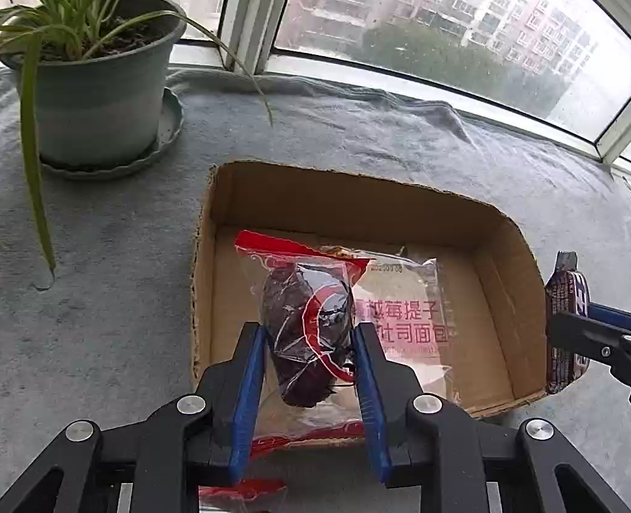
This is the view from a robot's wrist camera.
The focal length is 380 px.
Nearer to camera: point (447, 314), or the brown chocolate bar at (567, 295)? The brown chocolate bar at (567, 295).
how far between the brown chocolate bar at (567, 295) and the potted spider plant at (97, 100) ~31.2 centimetres.
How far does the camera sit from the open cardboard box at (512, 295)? ~29.6 centimetres.
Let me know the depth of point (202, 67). ~38.3 centimetres.
